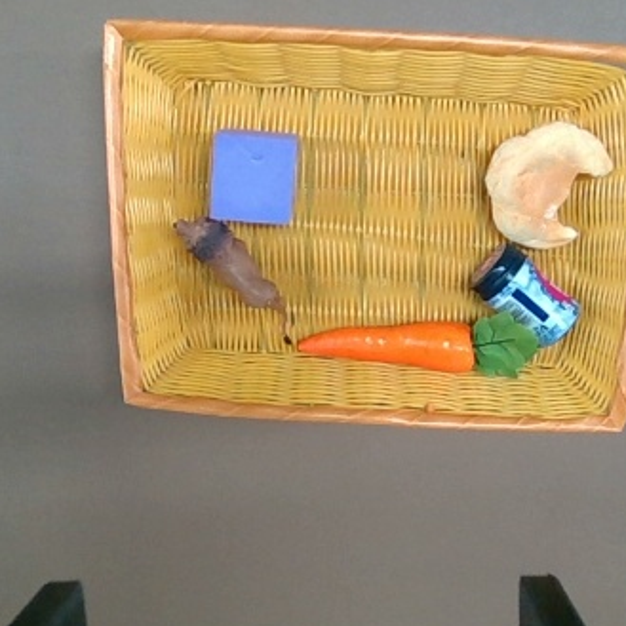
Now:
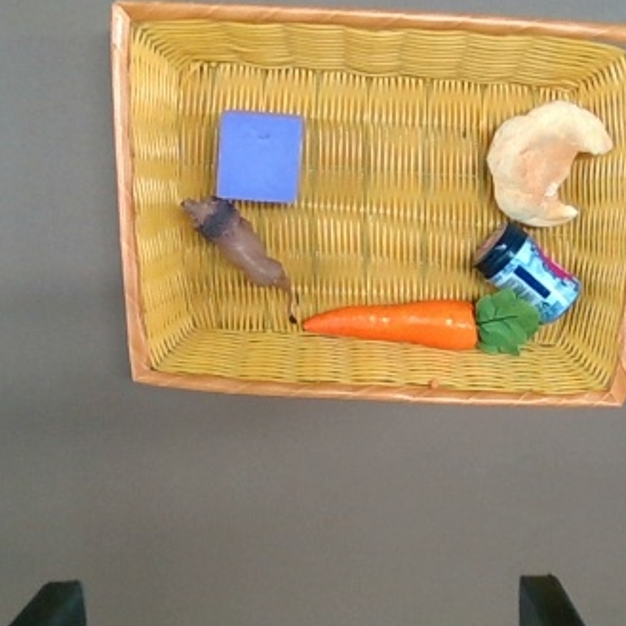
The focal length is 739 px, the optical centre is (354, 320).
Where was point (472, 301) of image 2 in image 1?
[470, 323]
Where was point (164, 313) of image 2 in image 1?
[157, 333]
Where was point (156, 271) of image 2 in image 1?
[149, 291]
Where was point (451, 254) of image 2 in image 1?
[449, 275]
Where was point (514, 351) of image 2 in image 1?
[512, 373]
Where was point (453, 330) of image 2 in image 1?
[450, 352]
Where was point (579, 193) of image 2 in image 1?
[579, 214]
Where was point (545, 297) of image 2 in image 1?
[543, 321]
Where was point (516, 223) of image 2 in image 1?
[515, 245]
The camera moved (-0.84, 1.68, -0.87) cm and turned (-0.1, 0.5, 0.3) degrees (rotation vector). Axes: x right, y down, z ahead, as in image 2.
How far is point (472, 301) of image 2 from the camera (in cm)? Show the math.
In image 1: (470, 323)
Lens distortion: small
Without the rotation = (470, 323) rotated by (0.1, -0.5, -0.3) degrees = (463, 321)
Shift in y = 321 - 301 = 20 px
Pixels from centre = 321 - 320 = 1 px
Depth = (focal length * move down - pixels from centre * move ahead) / shift = (739 * 1.68 - 1 * (-0.87)) / 20 = (1241.52 - (-0.87)) / 20 = 1242.39 / 20 = 62.1 cm
